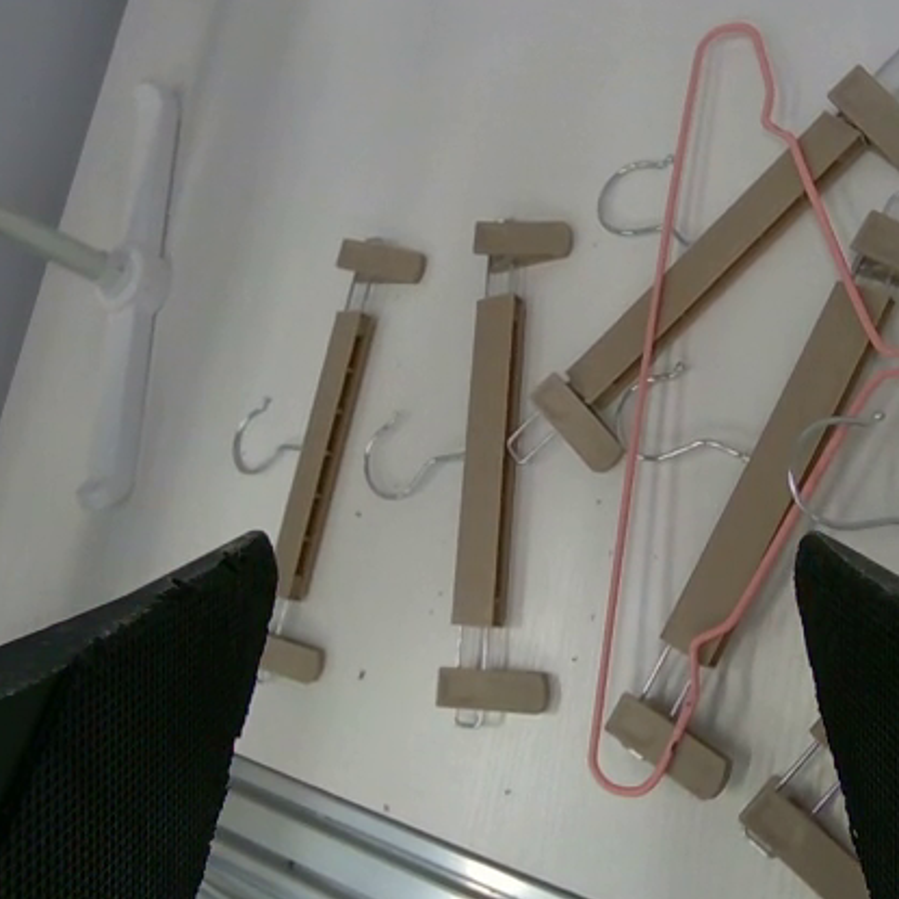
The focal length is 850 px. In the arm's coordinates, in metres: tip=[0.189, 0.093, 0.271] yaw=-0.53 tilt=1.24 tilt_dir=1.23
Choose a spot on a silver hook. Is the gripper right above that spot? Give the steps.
Silver hook: pixel (878, 417)
Where the gripper would land: (835, 640)
Error right in the picture ≈ 0.033 m
Error up in the picture ≈ 0.089 m
Picture right, in the arm's axes = (cos(yaw), sin(yaw)) = (cos(-0.53), sin(-0.53)) = (0.863, -0.506)
Picture up, in the arm's axes = (-sin(yaw), cos(yaw)) = (0.506, 0.863)
Move = error right × picture right + error up × picture up = 0.033 × (0.863, -0.506) + 0.089 × (0.506, 0.863) = (0.074, 0.060) m
Target = tip + move = (0.189, 0.093) + (0.074, 0.060) = (0.263, 0.153) m
Length of the move = √(0.074² + 0.060²) = 0.095 m
Lined up (within 0.02 m)? 0.095 ≥ 0.02, so no
